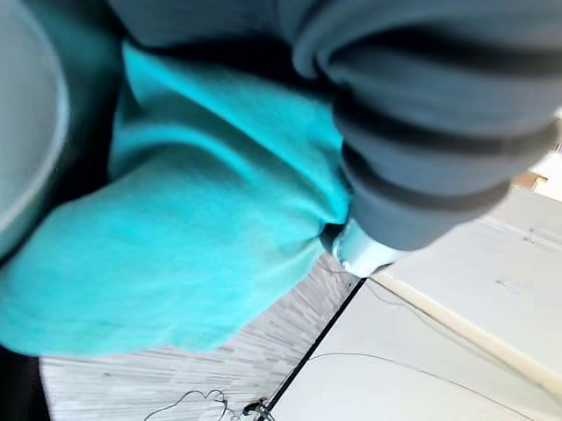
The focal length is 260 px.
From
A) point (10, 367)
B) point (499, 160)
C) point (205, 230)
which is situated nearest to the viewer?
point (499, 160)

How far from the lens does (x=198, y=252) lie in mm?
104

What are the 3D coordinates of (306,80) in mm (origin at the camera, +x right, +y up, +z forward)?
(6, 45, 87)

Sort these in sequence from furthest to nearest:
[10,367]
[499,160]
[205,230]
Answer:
1. [10,367]
2. [205,230]
3. [499,160]

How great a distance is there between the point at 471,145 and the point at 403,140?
1.7cm

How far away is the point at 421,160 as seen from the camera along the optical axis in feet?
0.237

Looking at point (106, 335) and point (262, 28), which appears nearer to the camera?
point (262, 28)

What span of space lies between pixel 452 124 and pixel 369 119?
20 mm

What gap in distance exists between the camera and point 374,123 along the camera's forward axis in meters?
0.073

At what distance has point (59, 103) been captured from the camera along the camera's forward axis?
97mm

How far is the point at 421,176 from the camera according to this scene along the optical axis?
0.078m

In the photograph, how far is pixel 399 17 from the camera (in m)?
0.054

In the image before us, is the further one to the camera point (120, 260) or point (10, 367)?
point (10, 367)

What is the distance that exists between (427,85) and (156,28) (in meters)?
0.080

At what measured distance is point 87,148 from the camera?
114mm

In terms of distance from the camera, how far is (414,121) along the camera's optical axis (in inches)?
2.72

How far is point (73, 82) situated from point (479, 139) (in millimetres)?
138

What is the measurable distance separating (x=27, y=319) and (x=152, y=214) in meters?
0.070

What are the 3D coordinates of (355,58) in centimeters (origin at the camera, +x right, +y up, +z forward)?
(1.6, 3.9, 6.4)

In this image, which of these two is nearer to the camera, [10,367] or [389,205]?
[389,205]

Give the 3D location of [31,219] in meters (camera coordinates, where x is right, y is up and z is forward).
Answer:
(-0.098, 0.000, 0.101)

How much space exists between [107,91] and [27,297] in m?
0.088

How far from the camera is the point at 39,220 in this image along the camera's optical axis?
0.104 metres
